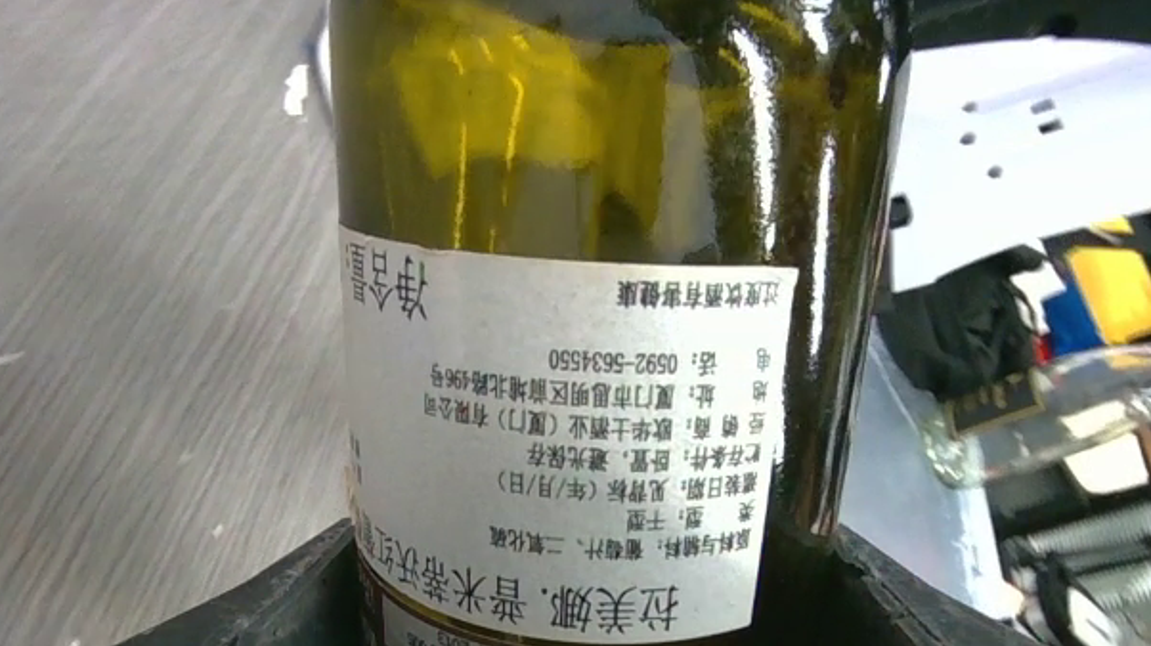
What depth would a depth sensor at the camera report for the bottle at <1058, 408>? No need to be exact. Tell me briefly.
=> In this image, the depth of the bottle at <1058, 408> is roughly 694 millimetres.
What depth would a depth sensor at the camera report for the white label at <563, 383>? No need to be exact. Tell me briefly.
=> In this image, the depth of the white label at <563, 383> is roughly 91 millimetres.
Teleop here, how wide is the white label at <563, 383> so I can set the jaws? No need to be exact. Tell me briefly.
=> Width-wise, the white label at <563, 383> comes in at 54 millimetres.
